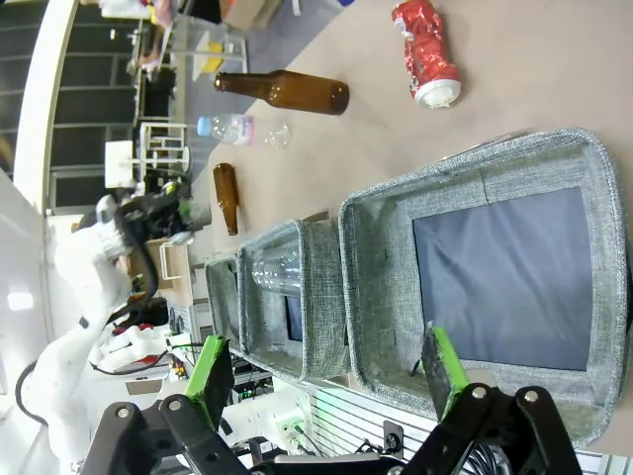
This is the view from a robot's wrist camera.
Which one is more in the foreground, pixel (412, 372) or pixel (219, 29)?
Pixel (412, 372).
Which one is more in the foreground, pixel (187, 442) or pixel (522, 327)?
Pixel (187, 442).
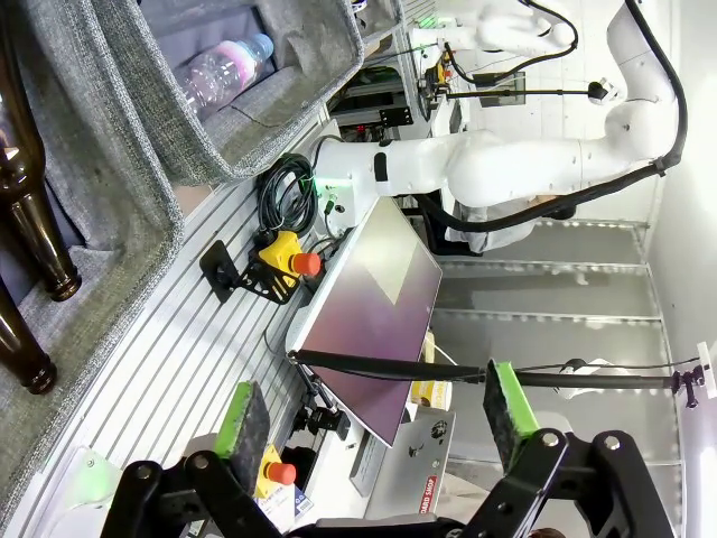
Which one is more in the foreground, pixel (268, 322) or pixel (616, 73)?
Pixel (268, 322).
Which one is more in the foreground, pixel (147, 105) or pixel (497, 289)?
Pixel (147, 105).
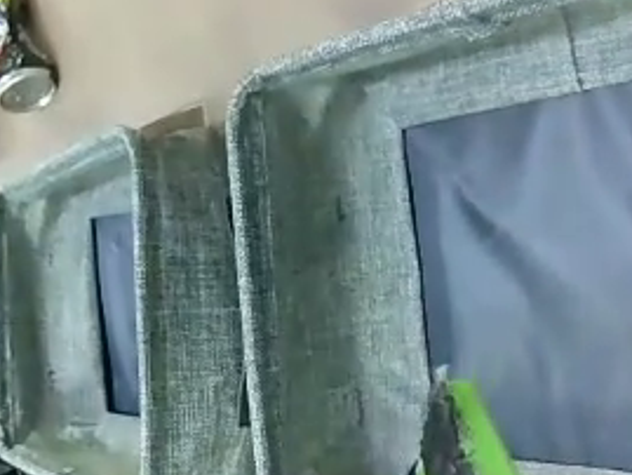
Which one is more in the foreground, pixel (210, 445) or pixel (602, 144)?
Pixel (602, 144).
Which one is more in the foreground, pixel (62, 189) or pixel (266, 83)?
Pixel (266, 83).
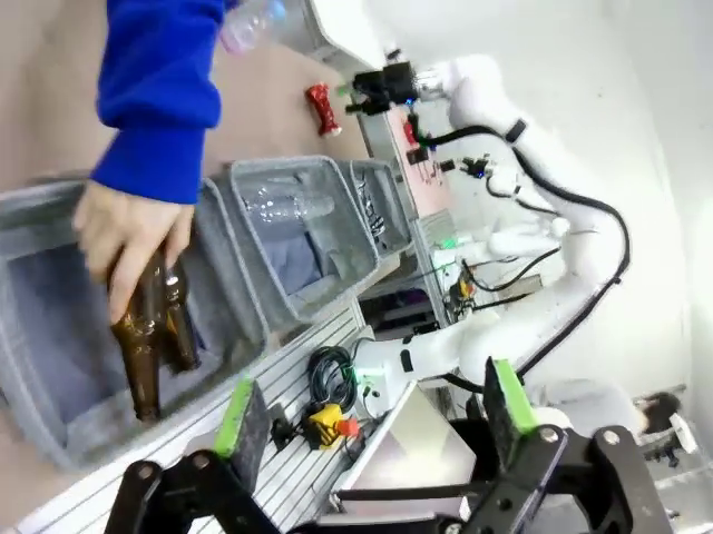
Which one is more in the foreground, pixel (148, 136) or pixel (349, 151)?
Pixel (148, 136).
Which one is more in the foreground, pixel (508, 415) or pixel (338, 371)?
Pixel (508, 415).
